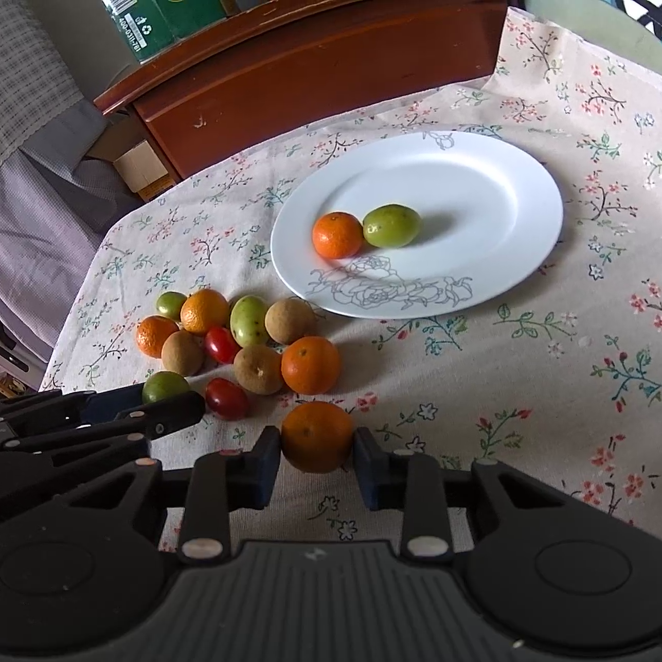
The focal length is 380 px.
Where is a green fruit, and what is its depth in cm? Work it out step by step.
Position in the image: (392, 226)
Edge pixels: (363, 227), (421, 224)
Apparent size = √((421 − 363)² + (227 − 224)²) = 58 px
Actual size ≈ 3.5 cm
Depth = focal length × actual size ÷ apparent size = 380 × 3.5 ÷ 58 = 22.9 cm
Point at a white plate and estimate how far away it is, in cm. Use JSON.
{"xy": [489, 205], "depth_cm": 22.5}
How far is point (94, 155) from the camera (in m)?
0.508
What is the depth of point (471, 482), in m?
0.083
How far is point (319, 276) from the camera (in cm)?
23.3
